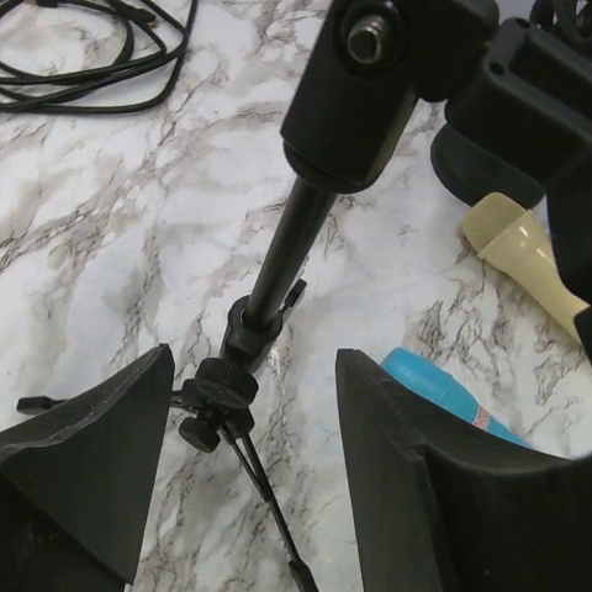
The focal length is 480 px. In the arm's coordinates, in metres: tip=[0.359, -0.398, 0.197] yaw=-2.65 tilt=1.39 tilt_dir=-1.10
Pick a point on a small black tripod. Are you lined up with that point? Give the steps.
Small black tripod: pixel (287, 247)
Where the gripper would land, going straight down: (235, 468)
Error right in the image ~ 0.005 m
Error up in the image ~ 0.020 m
Image right, in the arm's axes = (cos(yaw), sin(yaw)) = (cos(-2.65), sin(-2.65)) = (-0.882, -0.472)
Image up, in the arm's axes = (-sin(yaw), cos(yaw)) = (0.472, -0.882)
Move = error right * image right + error up * image up = 0.005 * (-0.882, -0.472) + 0.020 * (0.472, -0.882) = (0.005, -0.020) m
Target = tip + move = (0.359, -0.398) + (0.005, -0.020) = (0.364, -0.418) m
Length of the move = sqrt(0.005**2 + (-0.020)**2) = 0.021 m
Lined up (within 0.02 m)? 0.021 >= 0.02, so no
